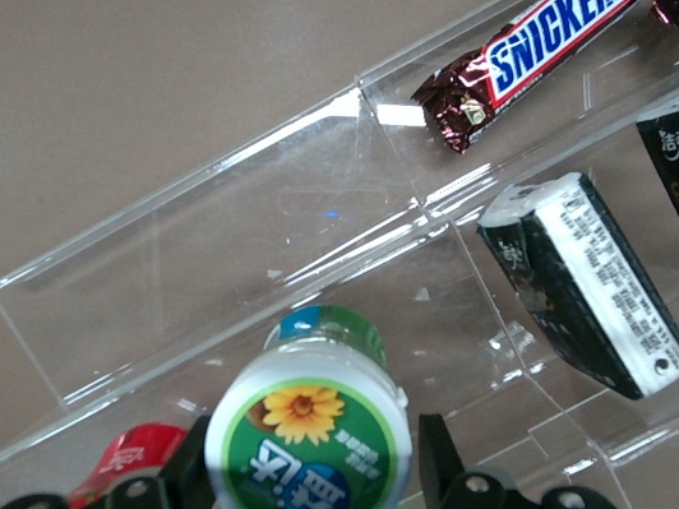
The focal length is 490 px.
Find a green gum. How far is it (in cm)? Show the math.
Location: (309, 454)
Endpoints: (239, 375), (400, 498)
Size in the image = sqrt((400 - 239)^2 + (498 - 375)^2) = 203 px
Real size: about 5.4 cm
Depth = focal length * real size / size in the image = 490 * 5.4 / 203 = 13.0 cm
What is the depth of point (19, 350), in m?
0.299
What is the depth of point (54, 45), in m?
0.284
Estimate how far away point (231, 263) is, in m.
0.294
